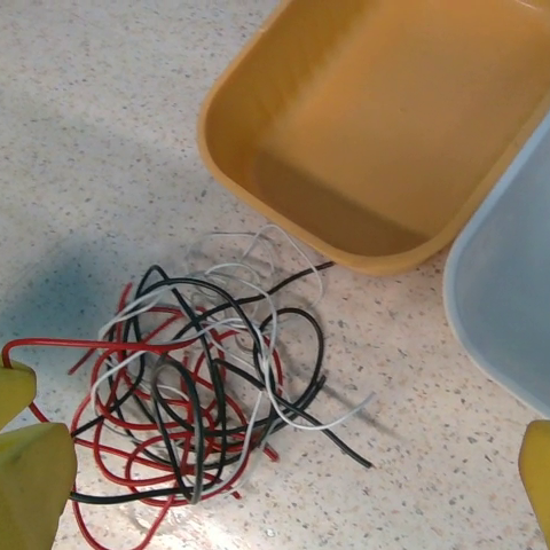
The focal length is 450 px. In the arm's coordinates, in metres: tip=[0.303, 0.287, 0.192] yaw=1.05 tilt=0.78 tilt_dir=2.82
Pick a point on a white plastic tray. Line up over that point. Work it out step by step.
White plastic tray: pixel (548, 285)
Spot straight below the gripper: (354, 429)
Gap right in the image ≈ 0.115 m
Gap up in the image ≈ 0.077 m
Image right, in the arm's axes = (cos(yaw), sin(yaw)) = (cos(1.05), sin(1.05)) = (0.498, 0.867)
Image up, in the arm's axes = (-sin(yaw), cos(yaw)) = (-0.867, 0.498)
Move = gap right × image right + gap up × image up = 0.115 × (0.498, 0.867) + 0.077 × (-0.867, 0.498) = (-0.009, 0.138) m
Goal = tip + move = (0.303, 0.287) + (-0.009, 0.138) = (0.294, 0.425) m
Distance to move = √((-0.009)² + 0.138²) = 0.138 m
Lined up already (within 0.02 m)? 0.138 ≥ 0.02, so no
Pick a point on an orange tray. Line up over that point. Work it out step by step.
Orange tray: pixel (364, 120)
Spot straight below the gripper: (354, 429)
Gap right in the image ≈ 0.018 m
Gap up in the image ≈ 0.200 m
Image right, in the arm's axes = (cos(yaw), sin(yaw)) = (cos(1.05), sin(1.05)) = (0.498, 0.867)
Image up, in the arm's axes = (-sin(yaw), cos(yaw)) = (-0.867, 0.498)
Move = gap right × image right + gap up × image up = 0.018 × (0.498, 0.867) + 0.200 × (-0.867, 0.498) = (-0.164, 0.115) m
Goal = tip + move = (0.303, 0.287) + (-0.164, 0.115) = (0.139, 0.402) m
Distance to move = √((-0.164)² + 0.115²) = 0.200 m
Lined up already (within 0.02 m)? 0.200 ≥ 0.02, so no
